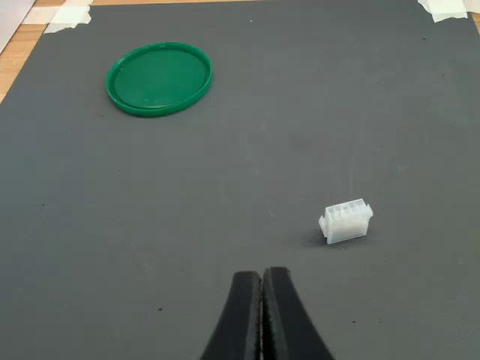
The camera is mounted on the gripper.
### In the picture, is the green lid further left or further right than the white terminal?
left

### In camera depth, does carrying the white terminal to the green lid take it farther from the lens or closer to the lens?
farther

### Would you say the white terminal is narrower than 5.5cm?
yes

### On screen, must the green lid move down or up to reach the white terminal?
down

